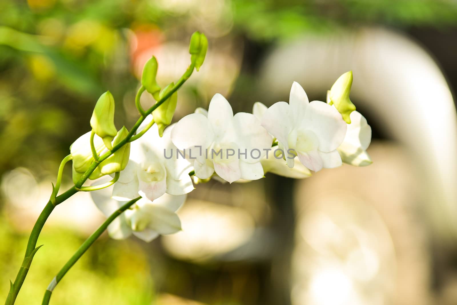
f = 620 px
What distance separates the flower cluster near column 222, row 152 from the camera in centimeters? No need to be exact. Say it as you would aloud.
thirty-eight centimetres
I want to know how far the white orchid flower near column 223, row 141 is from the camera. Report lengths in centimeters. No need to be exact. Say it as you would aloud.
thirty-eight centimetres
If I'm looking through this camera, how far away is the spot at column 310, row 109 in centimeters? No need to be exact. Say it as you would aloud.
thirty-eight centimetres
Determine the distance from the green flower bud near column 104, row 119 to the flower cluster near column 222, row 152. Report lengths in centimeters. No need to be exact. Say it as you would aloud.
seven centimetres
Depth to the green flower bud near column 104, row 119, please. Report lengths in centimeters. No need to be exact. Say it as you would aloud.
thirty-five centimetres
